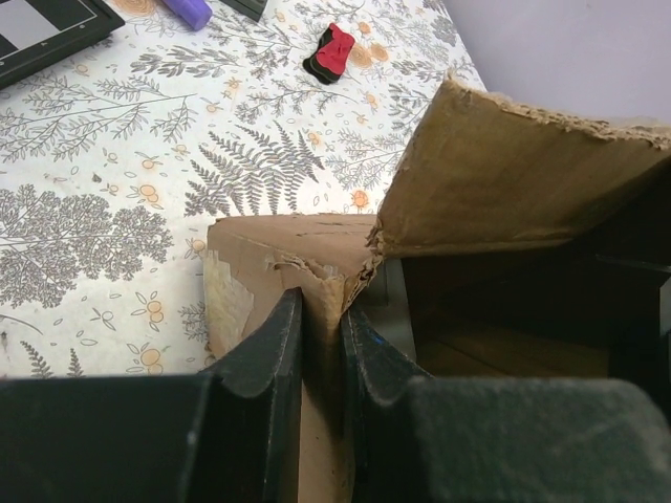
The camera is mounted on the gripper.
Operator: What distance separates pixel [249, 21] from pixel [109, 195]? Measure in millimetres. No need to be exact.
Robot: Around 260 millimeters.
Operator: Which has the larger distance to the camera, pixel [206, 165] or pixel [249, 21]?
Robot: Pixel [249, 21].
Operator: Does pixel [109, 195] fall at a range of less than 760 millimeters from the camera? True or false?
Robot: True.
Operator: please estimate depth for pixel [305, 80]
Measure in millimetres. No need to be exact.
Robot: Around 459 millimeters.
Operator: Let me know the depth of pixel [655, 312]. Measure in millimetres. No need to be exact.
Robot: Around 153 millimeters.
